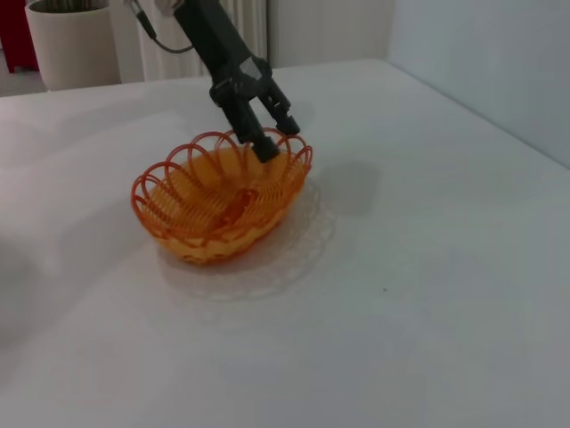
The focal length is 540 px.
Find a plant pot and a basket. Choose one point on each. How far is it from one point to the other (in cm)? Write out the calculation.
Plant pot: pixel (74, 44), depth ~ 172.9 cm
Basket: pixel (207, 202), depth ~ 45.6 cm
Difference in the image plane ~ 81.4 cm
Depth difference = 172.9 - 45.6 = 127.3 cm
Total distance = sqrt(difference in the image plane**2 + depth difference**2) = sqrt(81.4**2 + 127.3**2) = 151.1 cm
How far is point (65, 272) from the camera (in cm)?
39.0
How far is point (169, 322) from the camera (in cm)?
34.8
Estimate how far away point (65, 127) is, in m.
0.61
